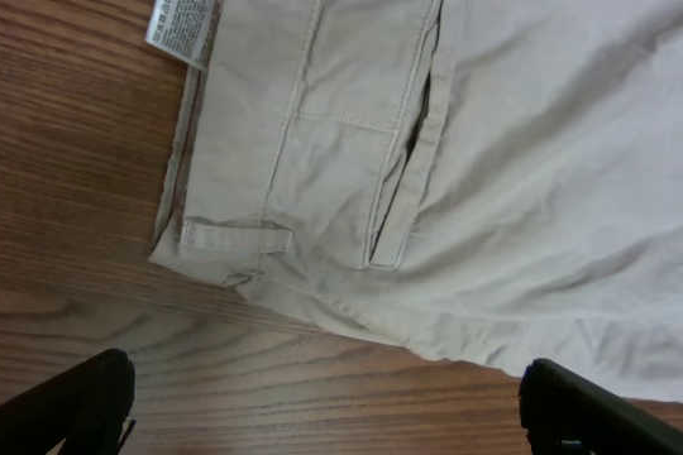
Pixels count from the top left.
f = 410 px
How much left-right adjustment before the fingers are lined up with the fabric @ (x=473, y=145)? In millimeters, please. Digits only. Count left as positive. -75
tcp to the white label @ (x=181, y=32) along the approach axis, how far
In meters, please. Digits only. 0.134
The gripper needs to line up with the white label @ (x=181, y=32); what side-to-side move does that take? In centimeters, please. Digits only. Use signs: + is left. 6.7
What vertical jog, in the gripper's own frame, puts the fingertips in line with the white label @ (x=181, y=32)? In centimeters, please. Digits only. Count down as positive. -7.1
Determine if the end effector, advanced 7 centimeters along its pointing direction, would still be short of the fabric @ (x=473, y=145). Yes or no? yes
